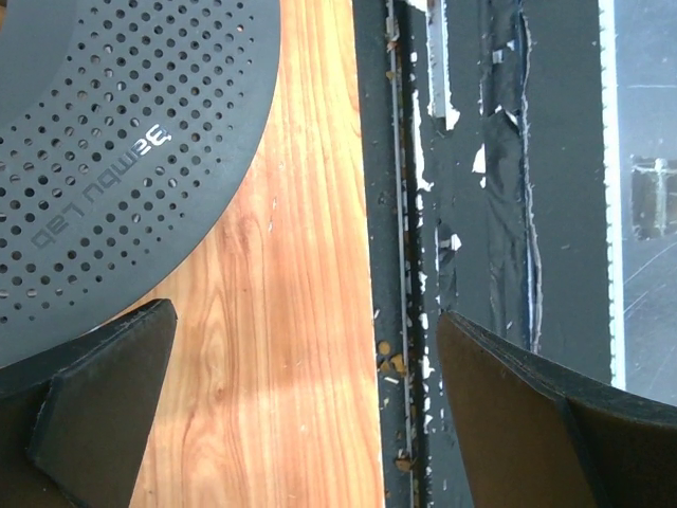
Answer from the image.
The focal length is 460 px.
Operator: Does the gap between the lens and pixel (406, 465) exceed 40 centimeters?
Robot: no
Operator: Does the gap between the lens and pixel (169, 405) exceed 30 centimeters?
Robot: no
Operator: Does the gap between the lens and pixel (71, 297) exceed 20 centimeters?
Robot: no
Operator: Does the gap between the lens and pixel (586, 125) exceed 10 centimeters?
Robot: yes
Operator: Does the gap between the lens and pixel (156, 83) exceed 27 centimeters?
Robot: no
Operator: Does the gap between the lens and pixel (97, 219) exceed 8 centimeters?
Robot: yes
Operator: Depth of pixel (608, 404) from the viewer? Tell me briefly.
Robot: 7.7 centimeters or so.
